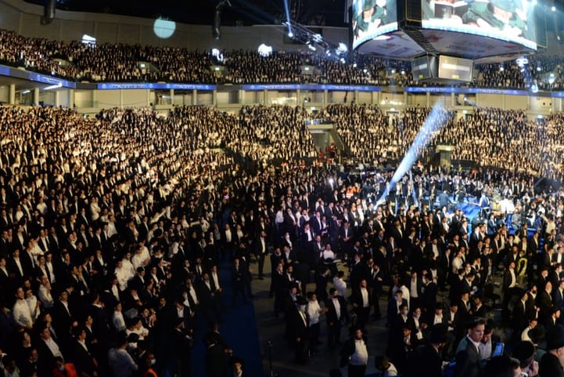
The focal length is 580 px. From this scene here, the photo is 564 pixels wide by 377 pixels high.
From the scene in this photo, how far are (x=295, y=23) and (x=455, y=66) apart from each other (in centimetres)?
1394

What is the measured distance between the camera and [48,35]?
4111 centimetres

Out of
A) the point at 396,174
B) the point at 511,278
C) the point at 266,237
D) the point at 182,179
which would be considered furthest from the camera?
the point at 396,174

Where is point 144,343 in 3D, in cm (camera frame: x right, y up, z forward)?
(-174, -198, 750)

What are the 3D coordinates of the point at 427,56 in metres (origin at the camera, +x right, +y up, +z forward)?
(5.61, 5.08, 22.06)

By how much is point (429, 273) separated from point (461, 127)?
29792 millimetres

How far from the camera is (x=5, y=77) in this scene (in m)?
28.8

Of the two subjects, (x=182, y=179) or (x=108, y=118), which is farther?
(x=108, y=118)

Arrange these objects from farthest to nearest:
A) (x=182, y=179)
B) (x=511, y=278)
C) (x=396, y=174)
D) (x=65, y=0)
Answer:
(x=65, y=0) > (x=396, y=174) > (x=182, y=179) > (x=511, y=278)

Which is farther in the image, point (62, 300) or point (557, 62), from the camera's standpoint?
point (557, 62)

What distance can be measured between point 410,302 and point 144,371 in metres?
5.48

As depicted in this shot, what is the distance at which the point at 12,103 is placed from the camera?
107 feet

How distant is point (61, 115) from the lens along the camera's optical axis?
28.3m

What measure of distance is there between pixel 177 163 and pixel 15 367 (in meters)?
17.9

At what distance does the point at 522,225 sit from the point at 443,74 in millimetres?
7434

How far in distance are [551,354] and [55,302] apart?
6.39 meters

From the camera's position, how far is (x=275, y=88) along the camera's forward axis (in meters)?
46.8

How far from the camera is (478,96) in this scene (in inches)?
1839

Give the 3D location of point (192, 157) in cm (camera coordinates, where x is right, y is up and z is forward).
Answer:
(-404, 136, 2708)

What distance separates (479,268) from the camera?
12090 mm

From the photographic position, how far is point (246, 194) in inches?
726

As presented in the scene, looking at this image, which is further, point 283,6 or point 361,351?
point 283,6

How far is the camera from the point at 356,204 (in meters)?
17.9
